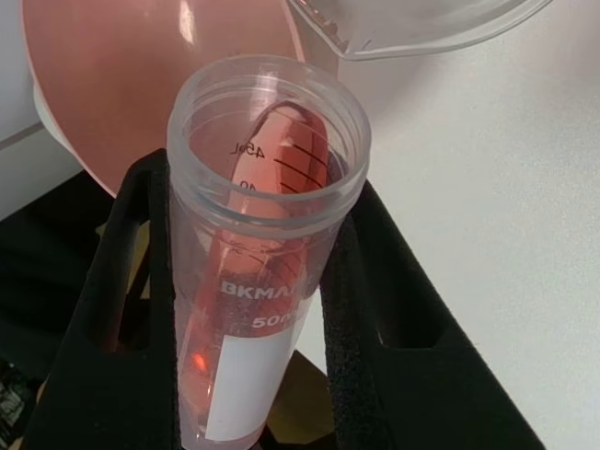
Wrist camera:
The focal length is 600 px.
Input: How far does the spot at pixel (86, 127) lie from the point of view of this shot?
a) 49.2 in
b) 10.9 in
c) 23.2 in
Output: b
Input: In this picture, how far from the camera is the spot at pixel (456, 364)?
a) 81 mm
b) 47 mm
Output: a
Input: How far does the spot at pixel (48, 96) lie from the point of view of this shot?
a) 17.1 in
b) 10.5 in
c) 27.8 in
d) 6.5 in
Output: b
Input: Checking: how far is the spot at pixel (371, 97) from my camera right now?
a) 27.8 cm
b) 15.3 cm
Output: a
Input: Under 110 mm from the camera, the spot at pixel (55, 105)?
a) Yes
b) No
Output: b
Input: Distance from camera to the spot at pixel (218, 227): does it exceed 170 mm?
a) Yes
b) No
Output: b
